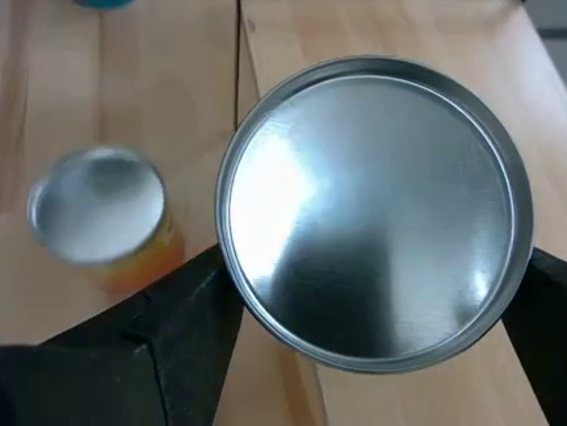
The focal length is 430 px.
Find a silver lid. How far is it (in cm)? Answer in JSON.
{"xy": [376, 201], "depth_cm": 8.9}
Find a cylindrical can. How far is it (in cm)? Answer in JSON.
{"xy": [99, 216], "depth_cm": 22.7}
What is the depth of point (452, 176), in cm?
9.2
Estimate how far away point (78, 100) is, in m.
0.352
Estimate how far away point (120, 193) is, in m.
0.234
